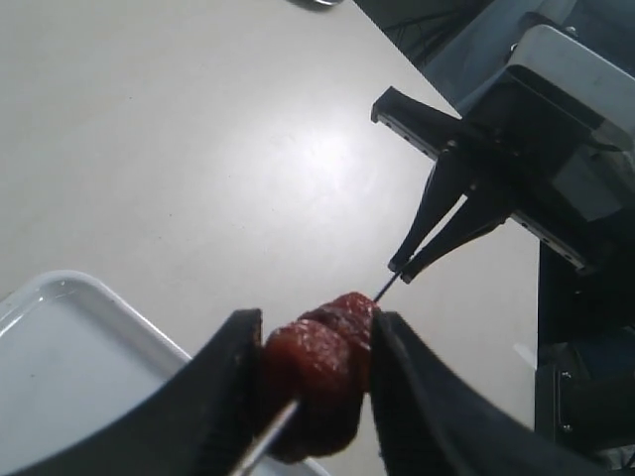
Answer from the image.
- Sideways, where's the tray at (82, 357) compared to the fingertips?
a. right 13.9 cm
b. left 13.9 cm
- b. left 13.9 cm
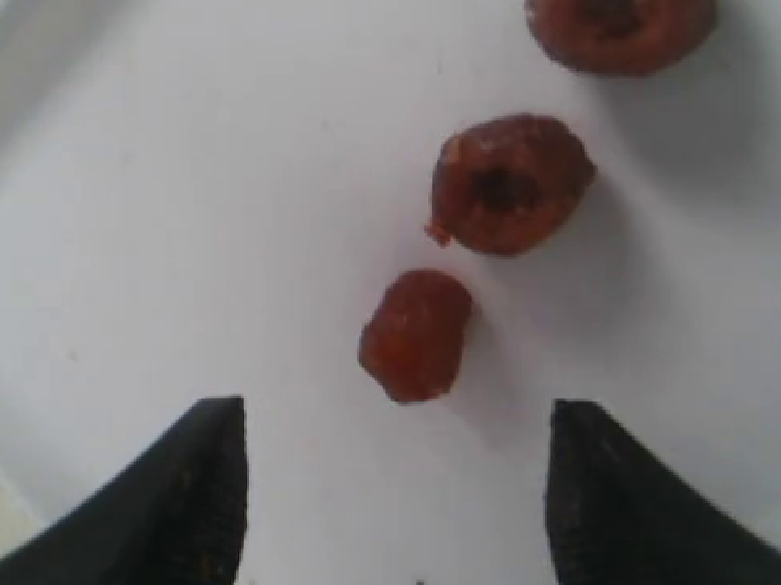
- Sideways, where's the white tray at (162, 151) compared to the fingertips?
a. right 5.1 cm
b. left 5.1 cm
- b. left 5.1 cm
